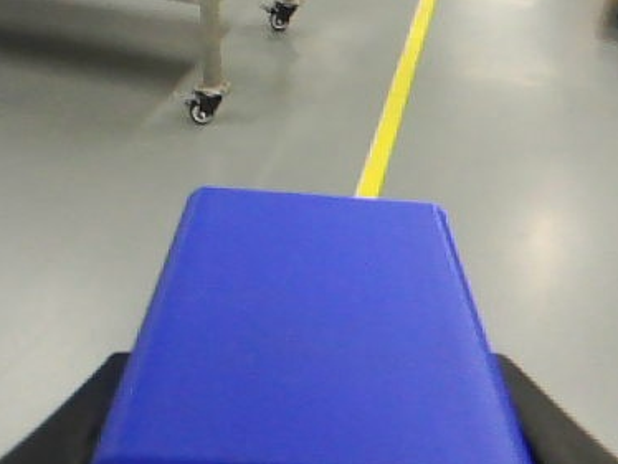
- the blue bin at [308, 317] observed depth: 11.3 cm
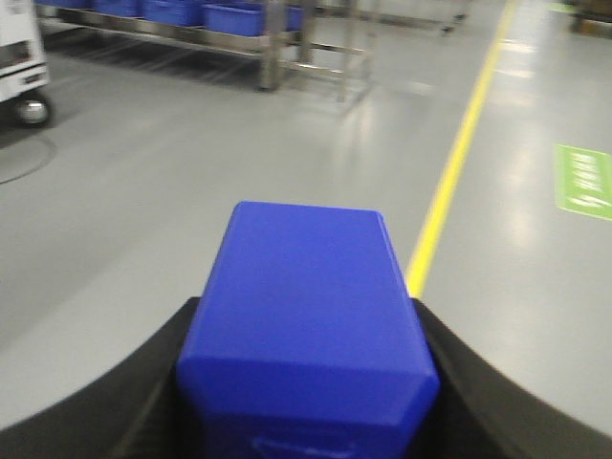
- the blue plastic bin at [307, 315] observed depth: 9.3 cm
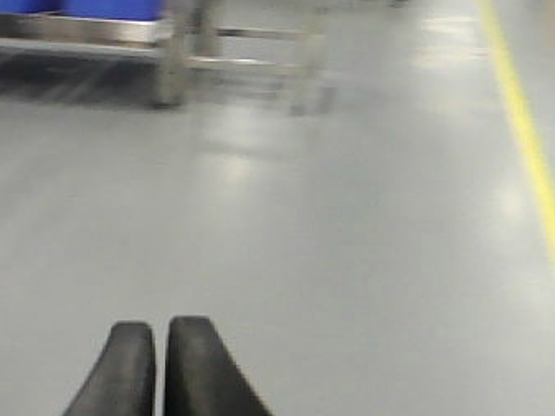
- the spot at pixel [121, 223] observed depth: 225.0 cm
